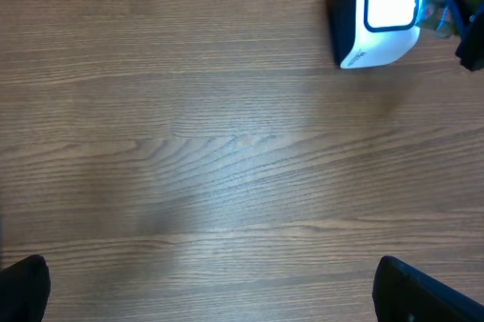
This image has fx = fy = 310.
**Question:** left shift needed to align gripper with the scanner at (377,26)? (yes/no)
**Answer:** no

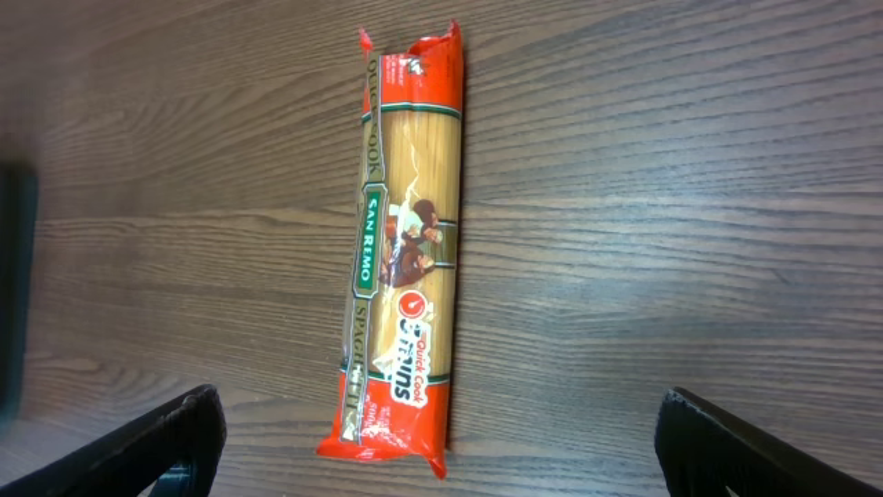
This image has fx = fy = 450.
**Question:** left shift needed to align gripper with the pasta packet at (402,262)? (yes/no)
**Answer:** yes

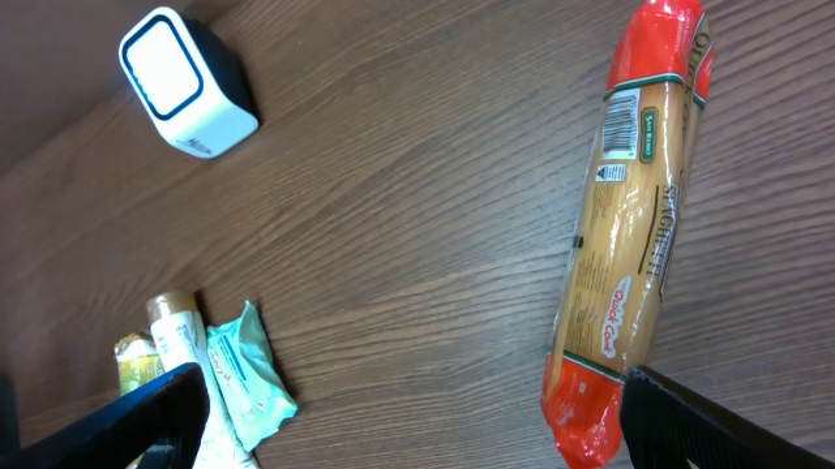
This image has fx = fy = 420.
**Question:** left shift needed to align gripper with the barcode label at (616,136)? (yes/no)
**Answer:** no

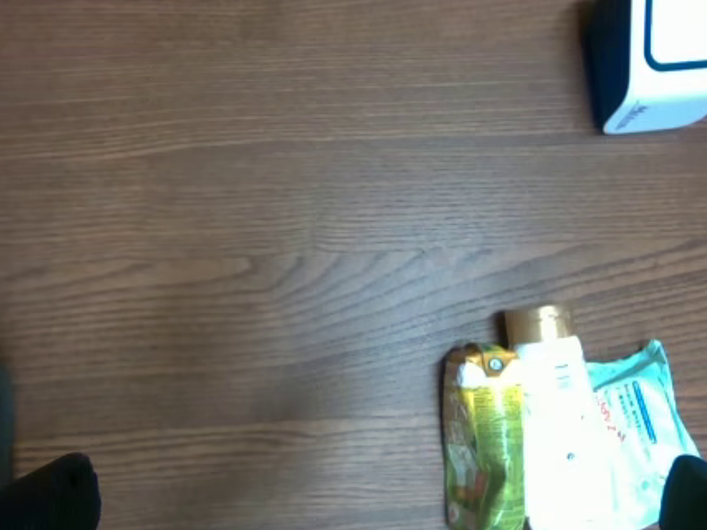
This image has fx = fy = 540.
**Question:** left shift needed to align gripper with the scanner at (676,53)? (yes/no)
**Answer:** no

